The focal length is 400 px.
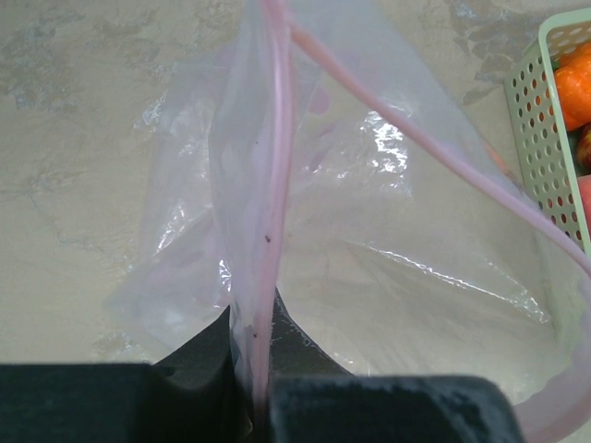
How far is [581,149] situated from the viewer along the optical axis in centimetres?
36.0

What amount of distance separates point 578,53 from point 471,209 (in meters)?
0.154

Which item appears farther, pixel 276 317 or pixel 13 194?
pixel 13 194

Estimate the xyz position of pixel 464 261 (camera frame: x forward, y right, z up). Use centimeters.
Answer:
(39.3, 16.4, -3.9)

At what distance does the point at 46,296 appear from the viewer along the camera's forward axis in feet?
1.321

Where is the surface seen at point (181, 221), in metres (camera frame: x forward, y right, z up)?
(0.400, -0.117, 0.000)

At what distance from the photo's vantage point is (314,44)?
0.412 meters

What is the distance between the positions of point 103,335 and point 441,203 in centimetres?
36.7

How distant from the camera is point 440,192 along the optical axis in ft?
1.307

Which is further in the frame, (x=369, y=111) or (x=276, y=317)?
(x=369, y=111)

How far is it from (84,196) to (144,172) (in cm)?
7.0

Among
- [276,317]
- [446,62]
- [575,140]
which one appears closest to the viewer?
[276,317]

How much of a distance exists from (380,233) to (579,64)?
21.3 cm

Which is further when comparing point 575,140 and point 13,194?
point 13,194

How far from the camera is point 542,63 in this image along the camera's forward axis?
0.322 metres

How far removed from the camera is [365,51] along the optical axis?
16.15 inches

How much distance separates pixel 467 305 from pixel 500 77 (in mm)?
229

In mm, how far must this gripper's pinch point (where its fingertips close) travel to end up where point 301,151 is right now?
272

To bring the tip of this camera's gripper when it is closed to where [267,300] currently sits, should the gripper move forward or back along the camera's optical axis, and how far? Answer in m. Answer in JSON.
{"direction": "back", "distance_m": 0.025}

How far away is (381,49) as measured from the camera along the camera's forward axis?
1.344 ft

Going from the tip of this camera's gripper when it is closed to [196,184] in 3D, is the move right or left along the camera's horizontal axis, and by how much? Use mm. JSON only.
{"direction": "left", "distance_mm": 88}

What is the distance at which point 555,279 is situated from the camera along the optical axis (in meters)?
0.374

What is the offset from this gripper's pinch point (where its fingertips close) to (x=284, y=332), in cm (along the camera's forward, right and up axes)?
(-5.2, 1.1, -0.1)

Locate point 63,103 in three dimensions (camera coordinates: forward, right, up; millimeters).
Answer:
(418, -251, 127)

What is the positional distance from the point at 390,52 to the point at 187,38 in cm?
21.3

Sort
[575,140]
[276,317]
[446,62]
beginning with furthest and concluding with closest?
[446,62], [575,140], [276,317]

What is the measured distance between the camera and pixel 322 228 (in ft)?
1.300
